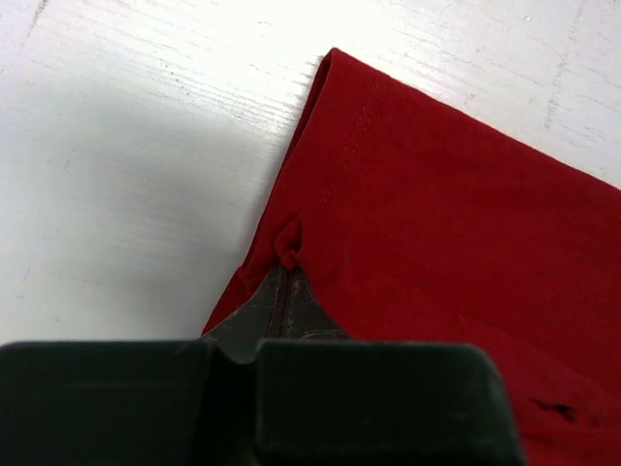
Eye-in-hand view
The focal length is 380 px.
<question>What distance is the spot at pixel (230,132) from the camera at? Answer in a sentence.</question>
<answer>The spot at pixel (230,132) appears at a camera distance of 6.0 in.</answer>
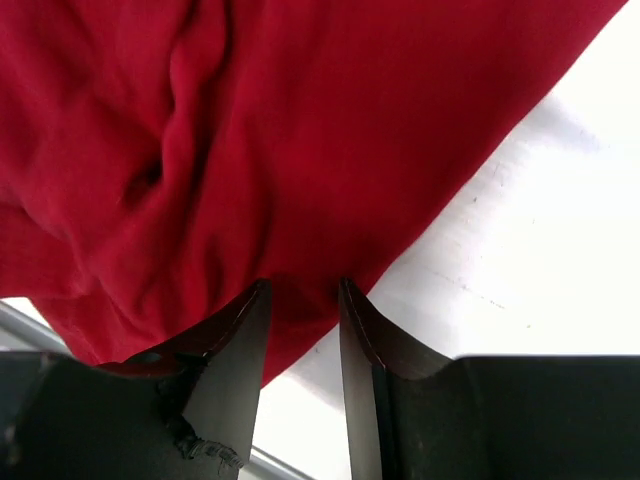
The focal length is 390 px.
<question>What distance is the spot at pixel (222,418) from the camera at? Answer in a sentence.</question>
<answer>The spot at pixel (222,418) appears at a camera distance of 3.1 in.</answer>
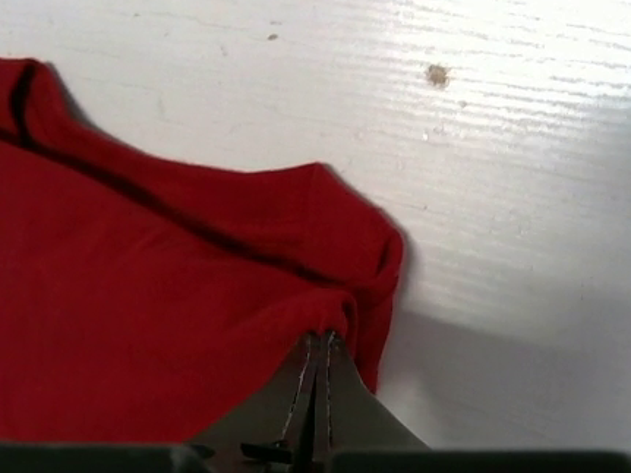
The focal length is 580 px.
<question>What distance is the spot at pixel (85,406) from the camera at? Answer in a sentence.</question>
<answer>The spot at pixel (85,406) appears at a camera distance of 8.8 in.</answer>
